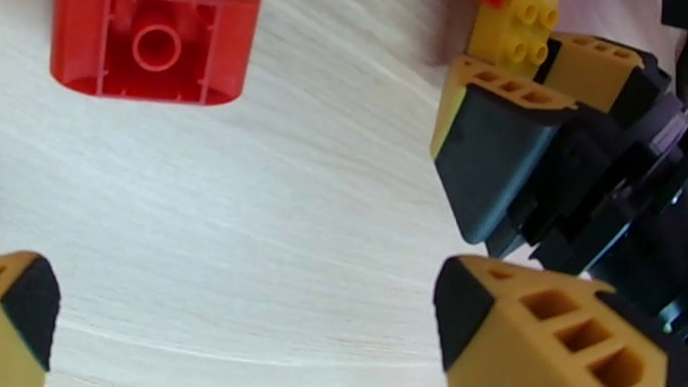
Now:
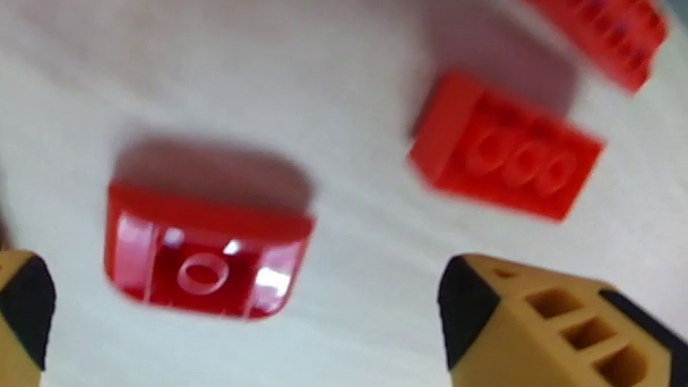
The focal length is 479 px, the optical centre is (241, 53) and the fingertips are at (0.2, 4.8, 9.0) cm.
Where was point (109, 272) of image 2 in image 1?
[57, 68]
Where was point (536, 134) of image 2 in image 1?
out of view
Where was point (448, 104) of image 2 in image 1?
out of view
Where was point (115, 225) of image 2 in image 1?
[64, 8]
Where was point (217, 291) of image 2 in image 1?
[174, 66]
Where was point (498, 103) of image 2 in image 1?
out of view
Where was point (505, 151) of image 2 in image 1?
out of view
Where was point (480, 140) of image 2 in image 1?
out of view
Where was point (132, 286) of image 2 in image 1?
[84, 75]
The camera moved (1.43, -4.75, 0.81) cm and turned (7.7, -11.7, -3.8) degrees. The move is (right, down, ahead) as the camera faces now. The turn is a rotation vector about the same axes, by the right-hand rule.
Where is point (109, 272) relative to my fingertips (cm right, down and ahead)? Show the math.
In image 1: (57, 68)
Lens distortion: too large to triangulate
Estimated depth: about 13.0 cm
Right of the camera: about -4.0 cm
Down from the camera: about 6.7 cm
From the fingertips = (right, down, depth) - fingertips = (-4.0, 6.7, 13.0) - (0.2, 4.8, 9.0) = (-4.2, 1.9, 4.0) cm
Between the fingers? no
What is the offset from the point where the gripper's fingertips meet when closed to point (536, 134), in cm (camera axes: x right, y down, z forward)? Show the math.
In image 1: out of view, so can't triangulate
Estimated depth: about 11.9 cm
Right of the camera: about 8.8 cm
Down from the camera: about 2.4 cm
From the fingertips = (right, down, depth) - fingertips = (8.8, 2.4, 11.9) - (0.2, 4.8, 9.0) = (8.6, -2.4, 2.9) cm
Between the fingers? no
